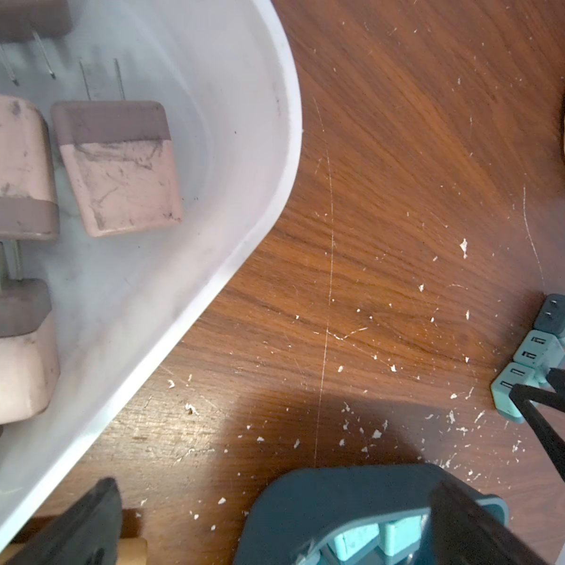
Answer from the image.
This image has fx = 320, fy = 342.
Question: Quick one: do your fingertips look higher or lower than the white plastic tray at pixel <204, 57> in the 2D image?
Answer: lower

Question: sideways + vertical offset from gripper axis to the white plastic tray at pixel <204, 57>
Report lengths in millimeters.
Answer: left by 29 millimeters / up by 113 millimeters

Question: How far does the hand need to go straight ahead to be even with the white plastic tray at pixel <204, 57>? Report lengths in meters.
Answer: about 0.105 meters

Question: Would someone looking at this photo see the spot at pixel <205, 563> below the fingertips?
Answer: yes

